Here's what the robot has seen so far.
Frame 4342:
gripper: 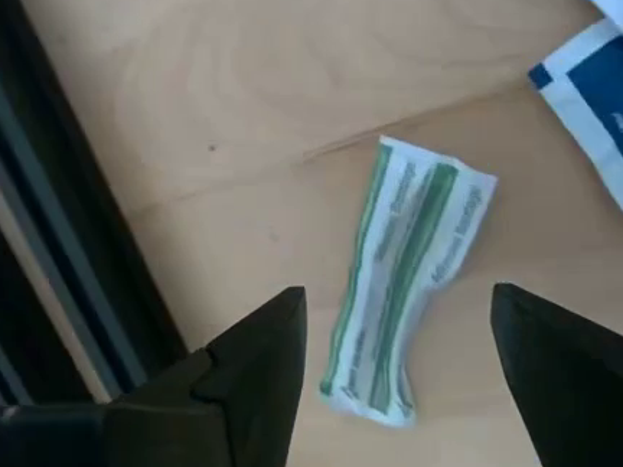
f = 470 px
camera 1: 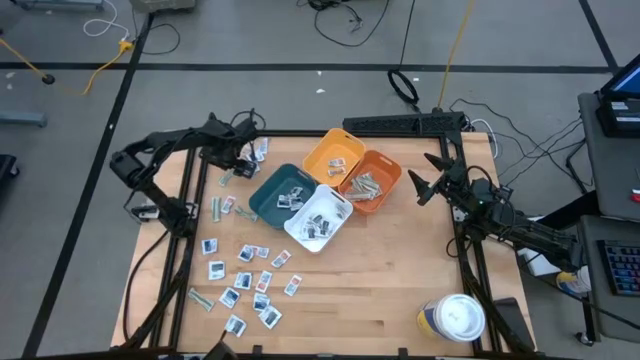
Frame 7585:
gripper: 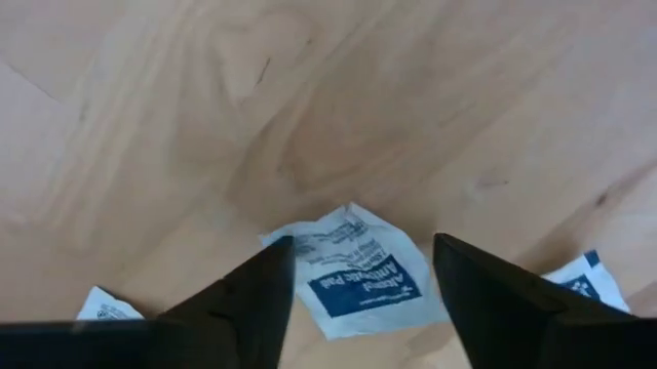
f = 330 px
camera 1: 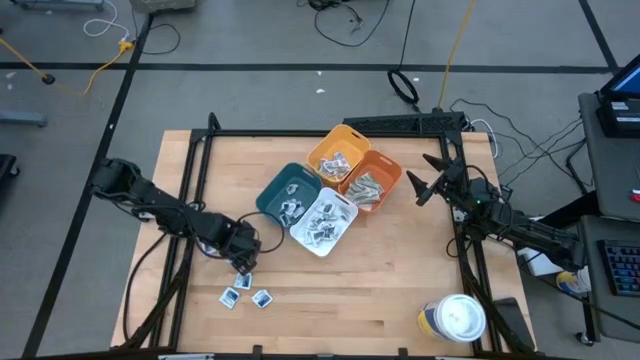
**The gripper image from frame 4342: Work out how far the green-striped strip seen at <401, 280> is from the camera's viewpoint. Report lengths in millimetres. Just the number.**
134

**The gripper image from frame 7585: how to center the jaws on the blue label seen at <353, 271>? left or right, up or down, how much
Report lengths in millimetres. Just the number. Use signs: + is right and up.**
-3, -9

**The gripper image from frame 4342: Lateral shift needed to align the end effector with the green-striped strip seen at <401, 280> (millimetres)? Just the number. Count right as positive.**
4

